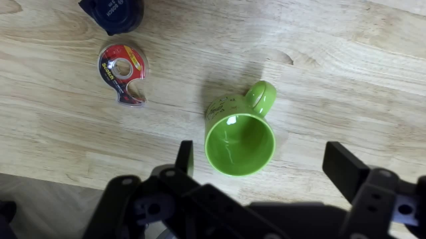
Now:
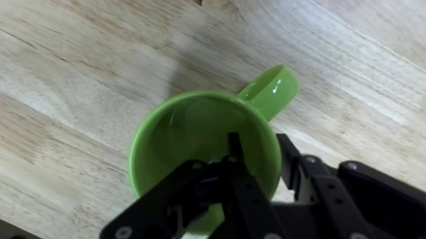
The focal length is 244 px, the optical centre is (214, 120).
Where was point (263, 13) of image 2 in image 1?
[330, 58]
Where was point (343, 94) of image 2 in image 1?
[386, 89]
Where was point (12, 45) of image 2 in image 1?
[190, 116]
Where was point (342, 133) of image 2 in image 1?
[388, 110]
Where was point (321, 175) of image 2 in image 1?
on the gripper
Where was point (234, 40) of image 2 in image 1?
[315, 77]
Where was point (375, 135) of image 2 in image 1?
[409, 106]
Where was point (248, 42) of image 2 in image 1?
[324, 76]
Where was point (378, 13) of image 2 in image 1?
[401, 37]
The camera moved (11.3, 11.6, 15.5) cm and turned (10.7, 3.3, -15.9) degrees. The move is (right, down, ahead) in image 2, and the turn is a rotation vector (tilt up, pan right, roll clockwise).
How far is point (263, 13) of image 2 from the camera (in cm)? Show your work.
In image 1: (330, 58)
Lens distortion: small
With the camera's turn undone = (330, 58) rotated by (-10.7, -3.3, 15.9) degrees = (317, 136)
Shift in y = 136 − 13 = 123 px
Pixels from centre = 136 − 120 = 16 px
Depth = (focal length × move down − pixels from centre × move ahead) ÷ shift = (244 × 11.6 − 16 × 15.5) ÷ 123 = (2830.4 − 248) ÷ 123 = 2582.4 ÷ 123 = 21.0 cm
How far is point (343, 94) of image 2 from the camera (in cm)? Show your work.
In image 1: (386, 89)
Lens distortion: small
With the camera's turn undone = (386, 89) rotated by (-10.7, -3.3, 15.9) degrees = (363, 180)
Shift in y = 180 − 94 = 86 px
Pixels from centre = 180 − 120 = 60 px
Depth = (focal length × move down − pixels from centre × move ahead) ÷ shift = (244 × 11.6 − 60 × 15.5) ÷ 86 = (2830.4 − 930) ÷ 86 = 1900.4 ÷ 86 = 22.1 cm
